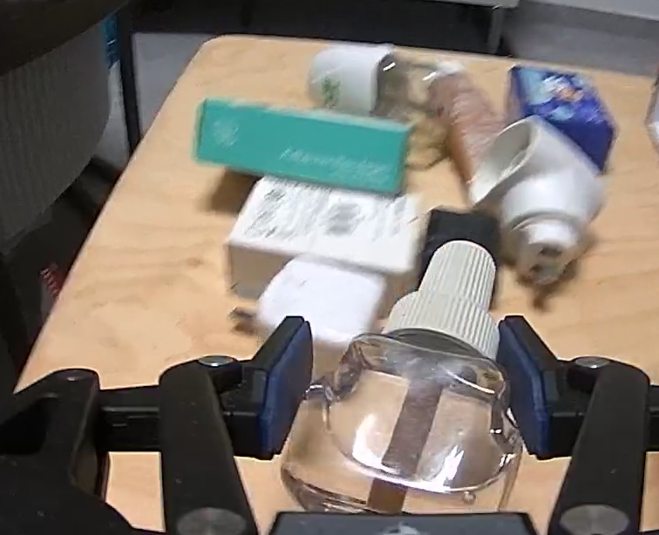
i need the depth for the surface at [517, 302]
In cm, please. 25.6 centimeters from the camera.
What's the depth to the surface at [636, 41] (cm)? It's about 159.7 centimeters away.
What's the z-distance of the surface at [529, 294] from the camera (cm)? I'd say 26.0 centimeters.
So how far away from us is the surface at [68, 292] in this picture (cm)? Estimated at 24.8 centimeters.
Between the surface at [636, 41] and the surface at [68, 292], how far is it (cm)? Approximately 177.7 centimeters.
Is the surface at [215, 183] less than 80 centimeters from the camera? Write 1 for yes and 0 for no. 1
